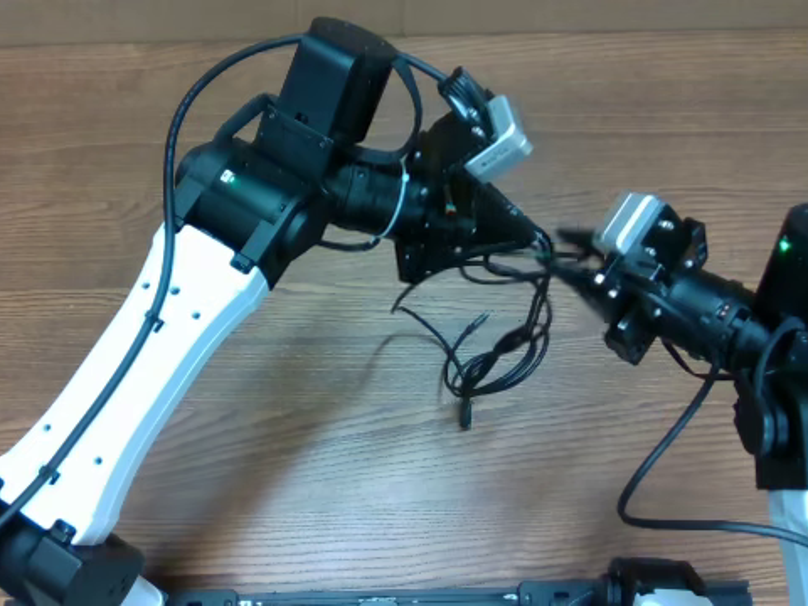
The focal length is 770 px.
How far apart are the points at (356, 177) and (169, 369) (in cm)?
18.2
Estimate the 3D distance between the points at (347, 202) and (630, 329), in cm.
21.5
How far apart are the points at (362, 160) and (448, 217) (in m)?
0.075
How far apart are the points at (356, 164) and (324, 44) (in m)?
0.089
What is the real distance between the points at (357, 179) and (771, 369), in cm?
28.3
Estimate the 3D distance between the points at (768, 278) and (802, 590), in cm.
18.4
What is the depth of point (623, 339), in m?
0.533
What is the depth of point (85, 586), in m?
0.408
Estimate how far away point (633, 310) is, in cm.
54.2
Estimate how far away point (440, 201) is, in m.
0.507
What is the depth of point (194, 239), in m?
0.433
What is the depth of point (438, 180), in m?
0.522
